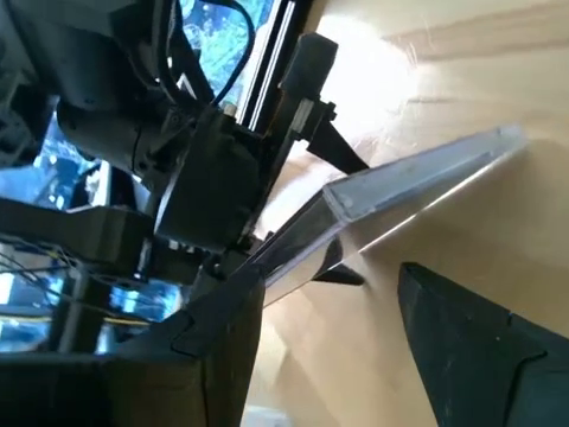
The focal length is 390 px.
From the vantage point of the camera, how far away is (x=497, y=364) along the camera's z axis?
6.2cm

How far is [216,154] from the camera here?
0.530ft

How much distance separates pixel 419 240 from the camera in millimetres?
211

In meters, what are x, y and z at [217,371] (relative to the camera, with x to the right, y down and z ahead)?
(-0.011, 0.027, 0.064)

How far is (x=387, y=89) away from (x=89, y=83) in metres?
0.187

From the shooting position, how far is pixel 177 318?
0.238 ft

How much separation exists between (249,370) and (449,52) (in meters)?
0.216

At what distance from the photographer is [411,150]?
0.233 metres

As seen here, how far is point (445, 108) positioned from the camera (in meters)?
0.217

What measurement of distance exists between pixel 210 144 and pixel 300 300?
17.5 cm

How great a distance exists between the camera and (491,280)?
170mm

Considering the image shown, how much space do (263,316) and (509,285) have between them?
22.3 centimetres

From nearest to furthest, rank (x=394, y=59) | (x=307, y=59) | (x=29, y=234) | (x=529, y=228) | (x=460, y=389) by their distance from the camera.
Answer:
(x=460, y=389)
(x=529, y=228)
(x=307, y=59)
(x=394, y=59)
(x=29, y=234)

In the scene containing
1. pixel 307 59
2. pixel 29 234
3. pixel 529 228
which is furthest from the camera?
pixel 29 234

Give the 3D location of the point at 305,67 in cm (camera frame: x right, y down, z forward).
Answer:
(1.1, -7.5, 19.6)

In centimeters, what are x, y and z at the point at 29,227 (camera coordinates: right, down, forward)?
(-26.7, 1.4, 40.1)

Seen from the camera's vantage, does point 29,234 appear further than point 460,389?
Yes

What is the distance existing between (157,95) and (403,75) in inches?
6.23

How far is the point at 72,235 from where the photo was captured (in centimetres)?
41.2

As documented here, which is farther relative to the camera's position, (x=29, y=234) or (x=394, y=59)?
(x=29, y=234)

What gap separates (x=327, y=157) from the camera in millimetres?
216

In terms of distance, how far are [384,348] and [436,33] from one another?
7.59 inches

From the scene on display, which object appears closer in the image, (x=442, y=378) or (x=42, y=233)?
(x=442, y=378)
